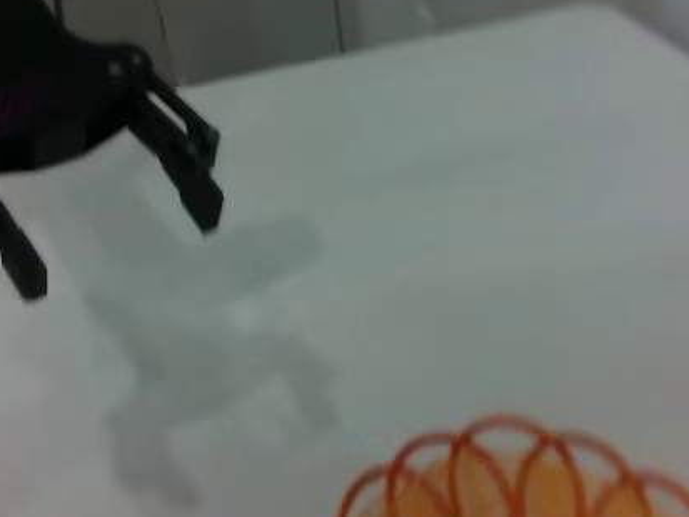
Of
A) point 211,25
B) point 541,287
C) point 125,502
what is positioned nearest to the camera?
point 125,502

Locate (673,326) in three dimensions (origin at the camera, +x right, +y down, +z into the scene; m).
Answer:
(0.159, 0.033, 0.490)

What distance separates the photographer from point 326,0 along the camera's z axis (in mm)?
1926

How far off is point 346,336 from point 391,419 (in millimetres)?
64

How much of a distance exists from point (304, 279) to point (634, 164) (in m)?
0.220

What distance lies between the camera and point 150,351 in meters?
0.505

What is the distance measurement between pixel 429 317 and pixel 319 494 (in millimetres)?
125

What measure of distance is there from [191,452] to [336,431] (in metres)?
0.065

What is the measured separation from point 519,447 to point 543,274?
183 millimetres

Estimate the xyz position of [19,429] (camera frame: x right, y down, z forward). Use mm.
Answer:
(-149, 78, 464)

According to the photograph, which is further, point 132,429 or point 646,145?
point 646,145

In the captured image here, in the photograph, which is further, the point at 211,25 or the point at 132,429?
the point at 211,25

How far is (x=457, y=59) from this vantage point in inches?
29.74

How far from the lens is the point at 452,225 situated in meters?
0.576

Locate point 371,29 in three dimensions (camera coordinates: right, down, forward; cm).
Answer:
(4.5, -38.2, 169.3)

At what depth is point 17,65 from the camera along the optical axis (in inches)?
13.58

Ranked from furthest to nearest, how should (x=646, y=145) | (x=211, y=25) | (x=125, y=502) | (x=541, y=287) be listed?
(x=211, y=25) > (x=646, y=145) > (x=541, y=287) > (x=125, y=502)

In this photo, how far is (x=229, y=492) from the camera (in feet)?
1.391

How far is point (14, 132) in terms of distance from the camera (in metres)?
0.332

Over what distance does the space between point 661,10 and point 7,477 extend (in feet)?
2.148

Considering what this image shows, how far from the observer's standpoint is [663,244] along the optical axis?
0.544 metres

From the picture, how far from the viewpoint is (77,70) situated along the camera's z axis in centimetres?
34.9

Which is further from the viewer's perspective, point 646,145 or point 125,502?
point 646,145
